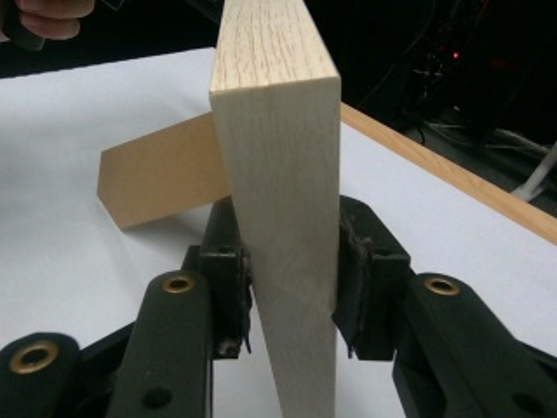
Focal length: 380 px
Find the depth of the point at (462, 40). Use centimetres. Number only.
184.7
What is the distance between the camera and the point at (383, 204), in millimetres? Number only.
365
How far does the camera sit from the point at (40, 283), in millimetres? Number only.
239
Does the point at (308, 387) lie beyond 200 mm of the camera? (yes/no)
No.
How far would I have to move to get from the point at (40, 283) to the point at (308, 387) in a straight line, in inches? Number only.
8.3
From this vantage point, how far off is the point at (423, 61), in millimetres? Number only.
1711
